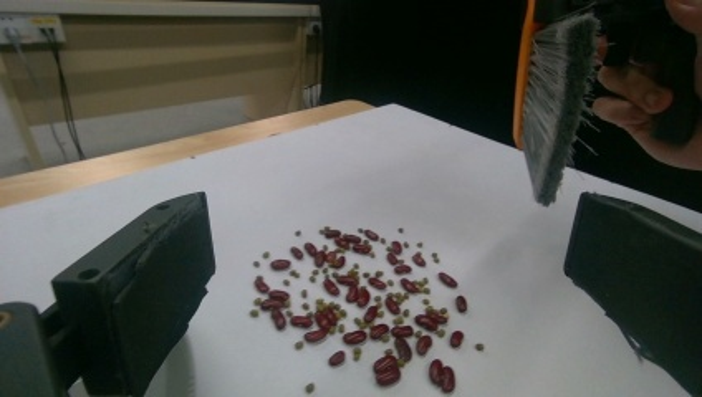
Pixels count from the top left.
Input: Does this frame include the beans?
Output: Yes.
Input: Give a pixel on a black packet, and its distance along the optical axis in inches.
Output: Not visible.
